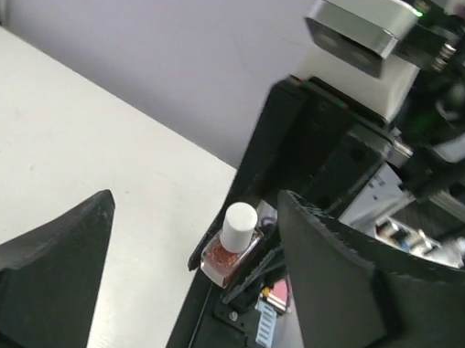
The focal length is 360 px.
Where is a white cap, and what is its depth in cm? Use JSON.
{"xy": [240, 221], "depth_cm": 18.0}
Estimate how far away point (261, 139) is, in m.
0.21
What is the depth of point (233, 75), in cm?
77.3
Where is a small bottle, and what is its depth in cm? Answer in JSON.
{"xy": [226, 251], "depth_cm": 19.7}
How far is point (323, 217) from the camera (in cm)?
11.0
